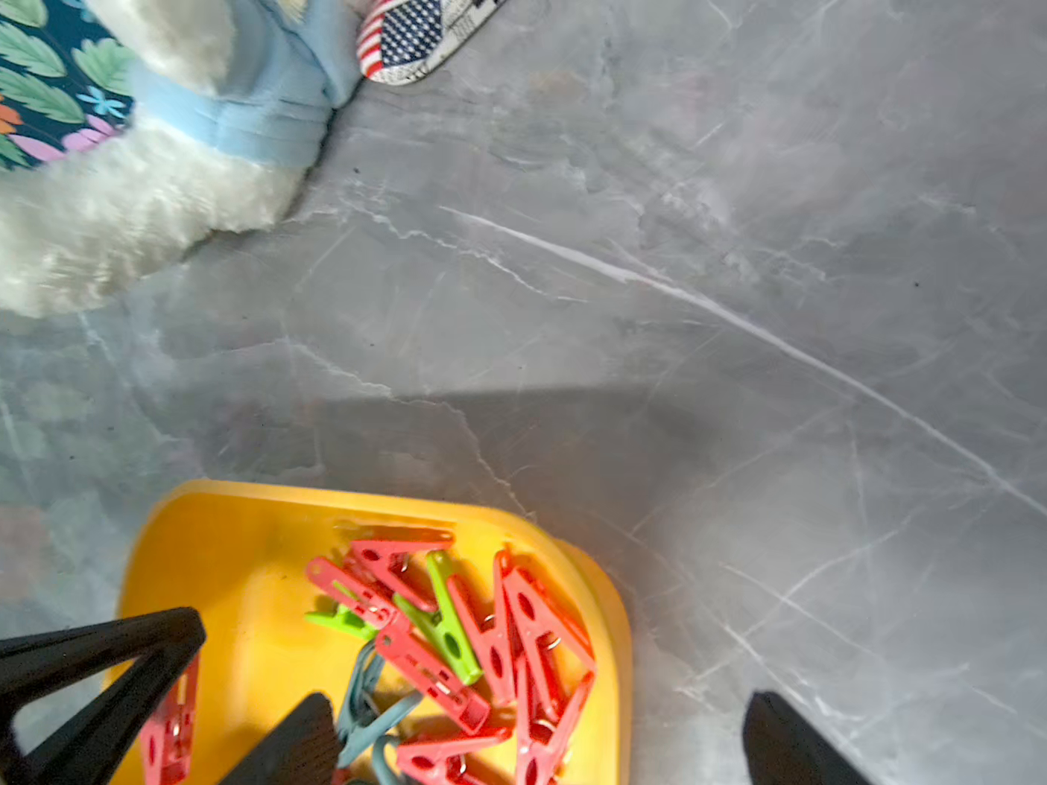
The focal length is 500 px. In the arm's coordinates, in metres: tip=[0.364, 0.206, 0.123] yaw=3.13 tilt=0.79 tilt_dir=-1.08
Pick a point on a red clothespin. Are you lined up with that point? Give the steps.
Red clothespin: pixel (167, 735)
Where the gripper would land, going straight down: (657, 634)
Gap right in the picture ≈ -0.170 m
Gap up in the picture ≈ -0.035 m
Picture right, in the arm's axes = (cos(yaw), sin(yaw)) = (cos(3.13), sin(3.13)) = (-1.000, 0.012)
Picture up, in the arm's axes = (-sin(yaw), cos(yaw)) = (-0.012, -1.000)
Move = gap right * picture right + gap up * picture up = -0.170 * (-1.000, 0.012) + (-0.035) * (-0.012, -1.000) = (0.170, 0.033) m
New position = tip + move = (0.364, 0.206) + (0.170, 0.033) = (0.534, 0.239) m
Distance to move = sqrt(0.170^2 + 0.033^2) = 0.173 m
Lined up (within 0.02 m)? 0.173 >= 0.02, so no
